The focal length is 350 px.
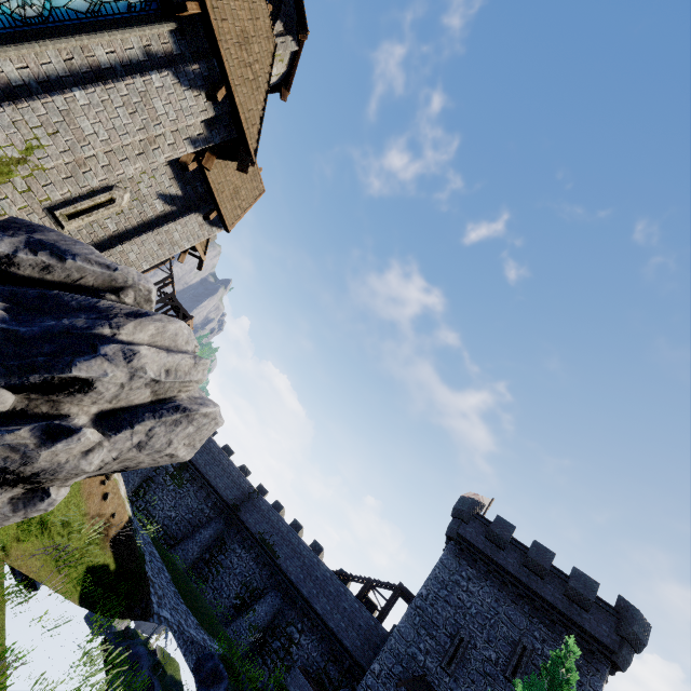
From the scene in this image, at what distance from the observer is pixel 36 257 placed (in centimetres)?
644

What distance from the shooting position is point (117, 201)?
390 inches

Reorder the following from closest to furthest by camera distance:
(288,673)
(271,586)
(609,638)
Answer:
(609,638)
(288,673)
(271,586)

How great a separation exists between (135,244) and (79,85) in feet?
15.5

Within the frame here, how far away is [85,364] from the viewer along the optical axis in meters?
5.90

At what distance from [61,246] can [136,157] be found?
2.48 metres

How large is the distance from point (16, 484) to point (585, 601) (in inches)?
1099

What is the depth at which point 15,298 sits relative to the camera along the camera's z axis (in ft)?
20.4

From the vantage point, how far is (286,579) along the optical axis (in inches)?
1080

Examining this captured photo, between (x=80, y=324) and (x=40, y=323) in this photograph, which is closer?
(x=40, y=323)

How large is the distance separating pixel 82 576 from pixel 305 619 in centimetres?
2119

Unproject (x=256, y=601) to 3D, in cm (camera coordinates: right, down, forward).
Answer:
(-692, 1993, 2686)

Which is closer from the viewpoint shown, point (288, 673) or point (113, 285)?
point (113, 285)

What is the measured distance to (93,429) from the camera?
21.3 feet

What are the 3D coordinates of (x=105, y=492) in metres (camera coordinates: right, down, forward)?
(-8.08, 4.96, 11.62)

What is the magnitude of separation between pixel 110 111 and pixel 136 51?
1341 millimetres

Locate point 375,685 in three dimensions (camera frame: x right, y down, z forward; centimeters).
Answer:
(172, 1967, 2002)

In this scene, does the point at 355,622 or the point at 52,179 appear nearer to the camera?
the point at 52,179

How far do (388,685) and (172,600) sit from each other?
13932mm

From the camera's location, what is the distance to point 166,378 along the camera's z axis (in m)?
7.13

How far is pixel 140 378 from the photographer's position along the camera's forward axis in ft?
21.6

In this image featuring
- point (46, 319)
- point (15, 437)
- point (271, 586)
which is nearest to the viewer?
point (15, 437)

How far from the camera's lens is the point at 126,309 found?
24.0 feet
